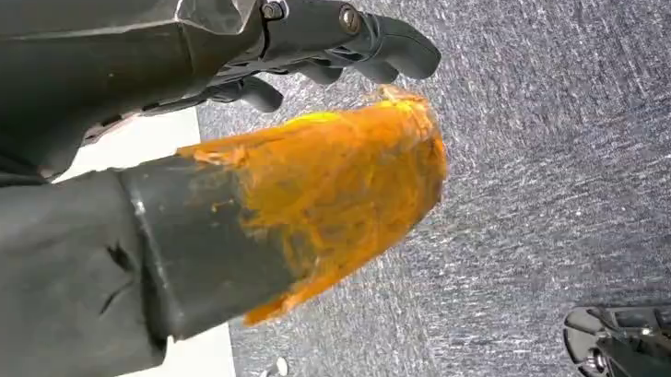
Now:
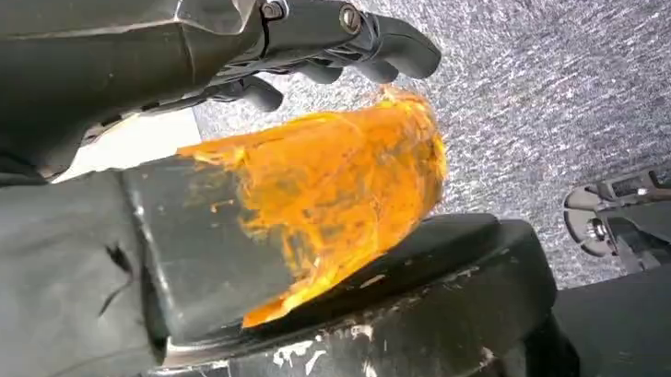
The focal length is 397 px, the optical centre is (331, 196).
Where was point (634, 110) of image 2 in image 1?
[642, 241]
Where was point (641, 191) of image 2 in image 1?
[644, 330]
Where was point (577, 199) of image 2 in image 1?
[578, 319]
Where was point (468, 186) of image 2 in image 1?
[468, 280]
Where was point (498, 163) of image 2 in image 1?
[500, 264]
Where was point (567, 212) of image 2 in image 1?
[566, 330]
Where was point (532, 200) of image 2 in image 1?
[531, 308]
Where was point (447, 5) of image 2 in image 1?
[466, 102]
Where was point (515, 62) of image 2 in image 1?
[527, 170]
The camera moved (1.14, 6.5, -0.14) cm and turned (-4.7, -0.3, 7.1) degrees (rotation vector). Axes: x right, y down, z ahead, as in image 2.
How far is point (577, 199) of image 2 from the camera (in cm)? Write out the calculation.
Match in image 1: (578, 319)
Lens distortion: small
Corrected for the turn = (578, 319) rotated by (4.7, 0.3, -7.1) degrees = (587, 254)
Shift in y = 254 - 199 = 55 px
Pixels from centre = 254 - 196 = 58 px
Depth = (focal length · move down - pixels from centre · move ahead) / shift = (397 · 6.5 - 58 · (-0.14)) / 55 = (2580.5 - (-8.12)) / 55 = 2588.62 / 55 = 47.1 cm
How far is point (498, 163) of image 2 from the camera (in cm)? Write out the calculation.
Match in image 1: (500, 264)
Lens distortion: small
Corrected for the turn = (500, 264) rotated by (4.7, 0.3, -7.1) degrees = (506, 210)
Shift in y = 210 - 163 = 47 px
Pixels from centre = 210 - 196 = 14 px
Depth = (focal length · move down - pixels from centre · move ahead) / shift = (397 · 6.5 - 14 · (-0.14)) / 47 = (2580.5 - (-1.96)) / 47 = 2582.46 / 47 = 54.9 cm
